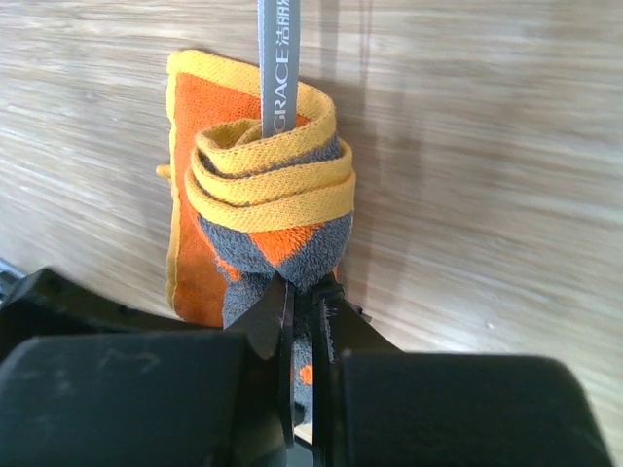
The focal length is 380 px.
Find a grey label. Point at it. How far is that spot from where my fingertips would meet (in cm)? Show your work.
Where the fingertips would meet: pixel (305, 279), depth ≈ 14.9 cm
Grey label: pixel (277, 15), depth ≈ 10.0 cm
Forward = object depth - fingertip depth = 10.0 - 14.9 = -4.9 cm
Right of the fingertips ≈ -0.6 cm
Down from the fingertips ≈ -7.6 cm
Straight-line distance = sqrt(forward^2 + right^2 + down^2) = sqrt((-4.9)^2 + (-0.6)^2 + (-7.6)^2) = 9.1 cm
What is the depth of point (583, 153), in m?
0.103
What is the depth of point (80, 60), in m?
0.198
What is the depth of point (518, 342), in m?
0.138
